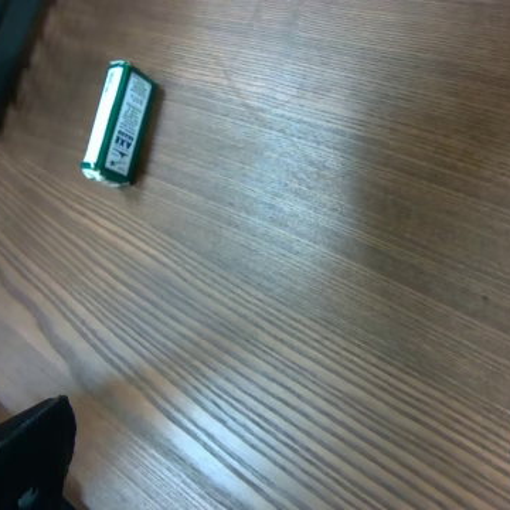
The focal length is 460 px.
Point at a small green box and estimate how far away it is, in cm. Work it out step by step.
Location: (126, 98)
Endpoints: (103, 183), (136, 69)
Apparent span = sqrt((136 - 103)^2 + (183 - 69)^2) = 119 px
True span: about 10.0 cm
Distance from the camera = focal length * true span / apparent span = 460 * 10.0 / 119 = 38.7 cm
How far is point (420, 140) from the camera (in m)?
0.29
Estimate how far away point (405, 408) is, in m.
0.27
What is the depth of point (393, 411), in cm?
27.3
